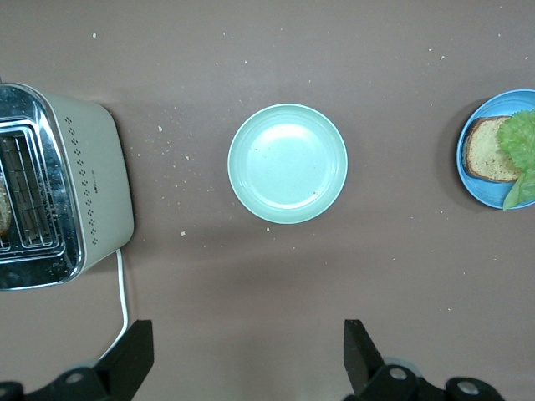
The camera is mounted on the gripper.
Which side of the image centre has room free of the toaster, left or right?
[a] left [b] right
[b]
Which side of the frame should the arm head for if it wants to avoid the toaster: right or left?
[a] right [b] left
[a]
